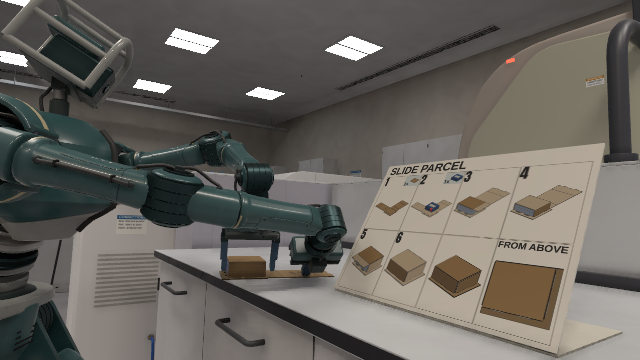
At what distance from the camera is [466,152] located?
161.8cm

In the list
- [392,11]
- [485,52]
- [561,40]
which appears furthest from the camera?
[485,52]

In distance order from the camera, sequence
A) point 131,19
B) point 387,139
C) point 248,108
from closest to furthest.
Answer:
1. point 131,19
2. point 387,139
3. point 248,108

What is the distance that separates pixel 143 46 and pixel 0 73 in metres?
3.357

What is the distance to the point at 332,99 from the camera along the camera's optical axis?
758.2 cm

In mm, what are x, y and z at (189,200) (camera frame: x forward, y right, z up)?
(605, -203, -32)

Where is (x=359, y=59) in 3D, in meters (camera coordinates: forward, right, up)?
(5.563, 0.566, 1.727)

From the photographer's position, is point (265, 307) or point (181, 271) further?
point (181, 271)

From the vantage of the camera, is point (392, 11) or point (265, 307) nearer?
point (265, 307)

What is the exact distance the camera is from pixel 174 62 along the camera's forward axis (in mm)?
5939

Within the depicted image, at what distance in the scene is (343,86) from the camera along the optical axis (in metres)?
6.781

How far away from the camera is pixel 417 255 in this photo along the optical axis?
67.0 cm

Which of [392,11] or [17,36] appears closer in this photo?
[392,11]

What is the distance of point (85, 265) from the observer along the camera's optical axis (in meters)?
2.103

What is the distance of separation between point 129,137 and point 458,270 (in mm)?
8721

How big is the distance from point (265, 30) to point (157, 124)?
4.736 m

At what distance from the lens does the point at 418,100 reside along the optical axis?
6047 millimetres

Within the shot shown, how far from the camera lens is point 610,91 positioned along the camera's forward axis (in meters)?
0.984

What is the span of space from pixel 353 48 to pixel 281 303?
4.981 metres

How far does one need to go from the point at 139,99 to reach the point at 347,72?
15.094 feet

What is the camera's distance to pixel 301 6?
420.1 cm

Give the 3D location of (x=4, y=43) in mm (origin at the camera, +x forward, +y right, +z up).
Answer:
(5446, -4427, 1915)

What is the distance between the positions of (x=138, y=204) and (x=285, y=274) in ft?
1.446
